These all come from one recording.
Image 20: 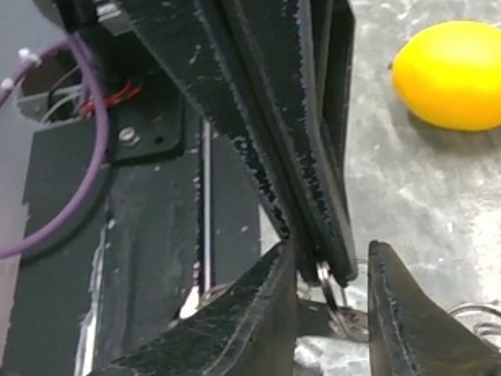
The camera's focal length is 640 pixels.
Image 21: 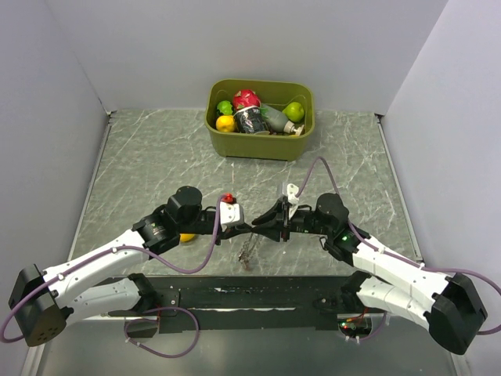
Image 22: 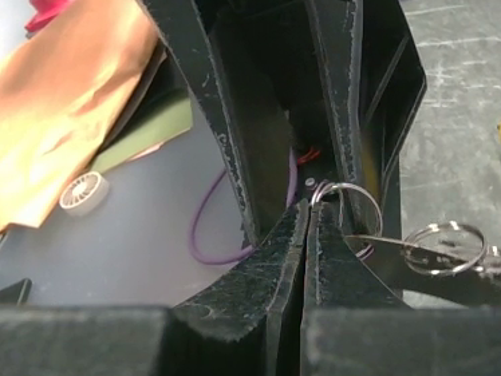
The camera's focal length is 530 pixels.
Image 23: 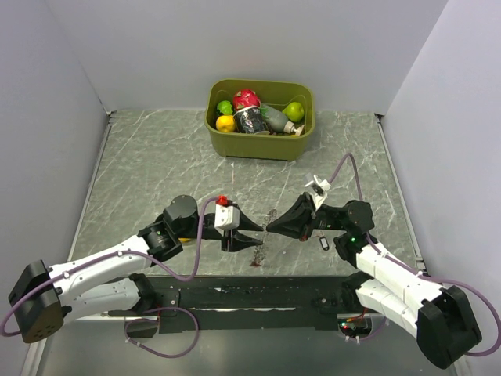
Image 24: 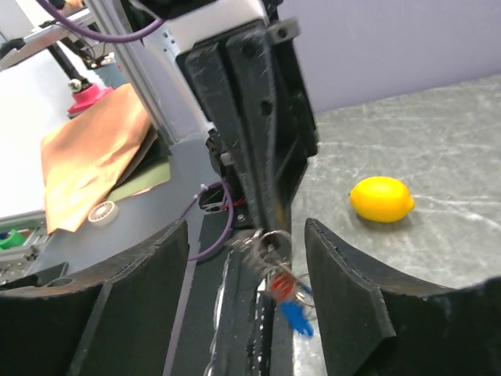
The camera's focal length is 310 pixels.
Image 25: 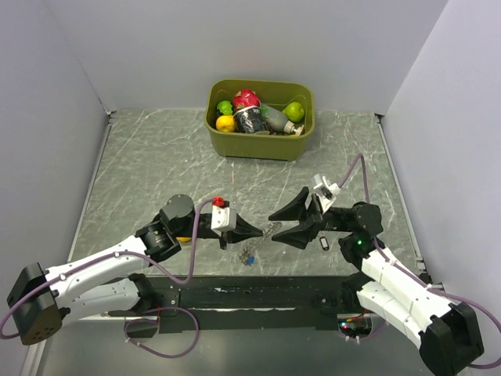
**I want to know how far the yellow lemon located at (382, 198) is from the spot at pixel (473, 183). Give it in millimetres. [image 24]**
~165 mm

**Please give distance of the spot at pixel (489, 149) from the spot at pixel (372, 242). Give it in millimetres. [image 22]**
~354 mm

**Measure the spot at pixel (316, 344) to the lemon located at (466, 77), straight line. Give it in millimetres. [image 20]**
~176 mm

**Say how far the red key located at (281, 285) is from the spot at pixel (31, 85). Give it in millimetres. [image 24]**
~2150 mm

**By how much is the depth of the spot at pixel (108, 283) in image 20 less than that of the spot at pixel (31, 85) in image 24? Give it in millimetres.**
1347 mm

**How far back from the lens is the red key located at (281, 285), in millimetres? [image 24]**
~186 mm

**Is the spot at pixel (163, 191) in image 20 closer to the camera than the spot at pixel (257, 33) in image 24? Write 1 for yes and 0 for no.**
0

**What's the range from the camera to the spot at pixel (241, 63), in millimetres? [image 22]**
~195 mm

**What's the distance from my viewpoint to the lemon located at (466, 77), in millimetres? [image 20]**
~360 mm

